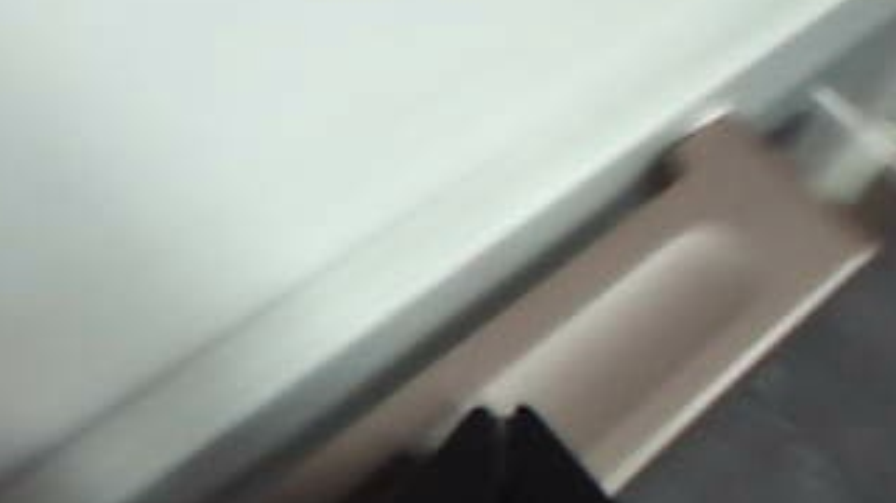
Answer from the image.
### How does the arm need to move the fingertips, in the gripper frame, to reach the handle seen at 710,275?
A: 2.2 centimeters right; 0.6 centimeters up; 2.4 centimeters forward B: 2.2 centimeters left; 0.6 centimeters up; 2.4 centimeters forward
A: 2.2 centimeters right; 0.6 centimeters up; 2.4 centimeters forward

